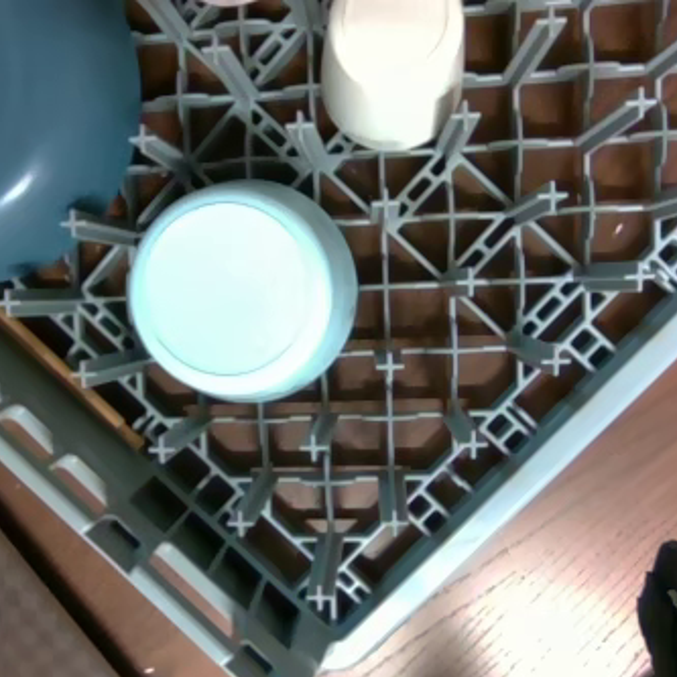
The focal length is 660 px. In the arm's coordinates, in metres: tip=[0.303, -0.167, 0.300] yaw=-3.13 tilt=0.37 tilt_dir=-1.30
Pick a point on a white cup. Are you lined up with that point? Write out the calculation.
White cup: pixel (391, 53)
Where the gripper would land: (360, 386)
Offset right in the picture ≈ 0.014 m
Offset up in the picture ≈ 0.154 m
Picture right, in the arm's axes = (cos(yaw), sin(yaw)) = (cos(-3.13), sin(-3.13)) = (-1.000, -0.012)
Picture up, in the arm's axes = (-sin(yaw), cos(yaw)) = (0.012, -1.000)
Move = offset right × picture right + offset up × picture up = 0.014 × (-1.000, -0.012) + 0.154 × (0.012, -1.000) = (-0.012, -0.154) m
Target = tip + move = (0.303, -0.167) + (-0.012, -0.154) = (0.291, -0.321) m
Length of the move = √((-0.012)² + (-0.154)²) = 0.154 m
Lined up (within 0.02 m)? 0.154 ≥ 0.02, so no
